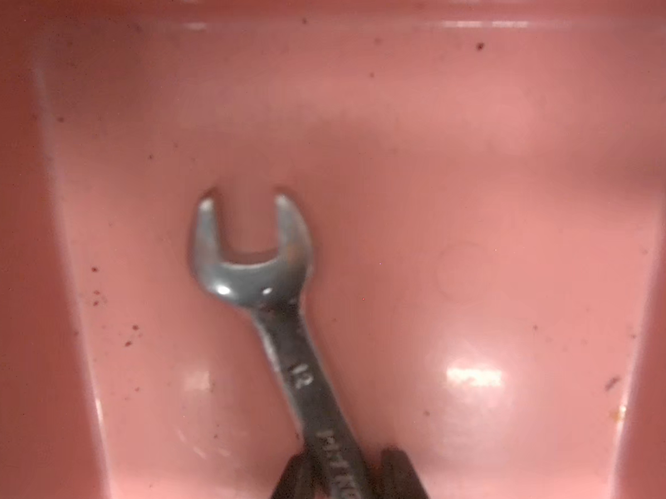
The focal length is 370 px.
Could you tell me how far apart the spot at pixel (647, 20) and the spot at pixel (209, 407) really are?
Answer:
12.2 cm
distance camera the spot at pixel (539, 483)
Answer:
9.5 cm
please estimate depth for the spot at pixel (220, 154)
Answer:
7.9 cm
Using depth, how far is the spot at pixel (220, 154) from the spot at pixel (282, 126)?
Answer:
1.4 cm
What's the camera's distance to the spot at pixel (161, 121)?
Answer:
7.8 cm
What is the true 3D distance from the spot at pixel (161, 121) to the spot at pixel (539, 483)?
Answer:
12.1 cm
